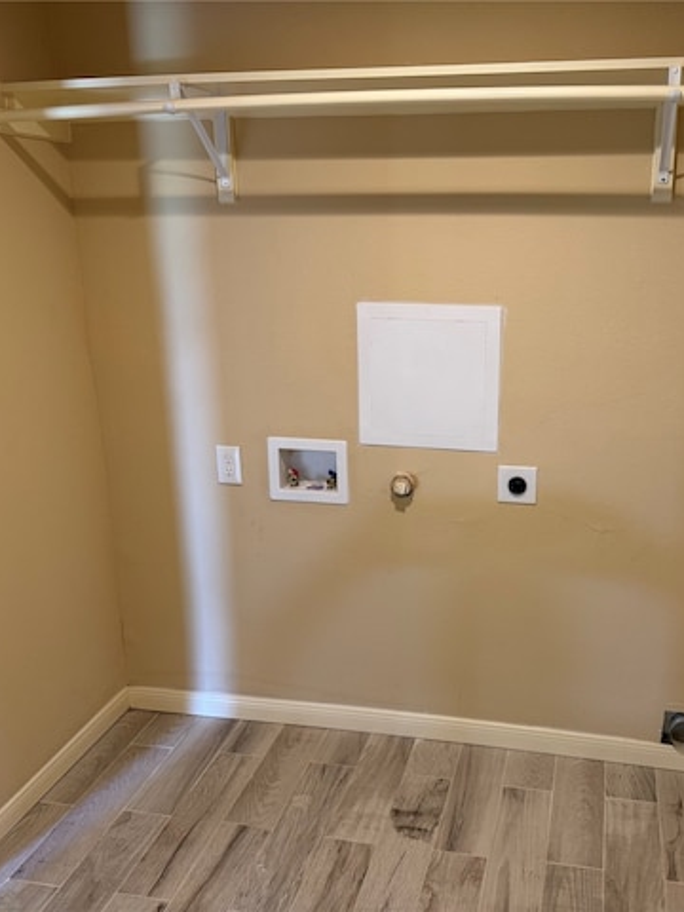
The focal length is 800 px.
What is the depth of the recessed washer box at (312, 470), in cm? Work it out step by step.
Opposite edges: (268, 470), (347, 470)
Actual size ≈ 24.5 cm
Apparent size = 347 - 268 = 79 px
Depth = focal length · actual size / apparent size = 800 · 24.5 / 79 = 248.1 cm
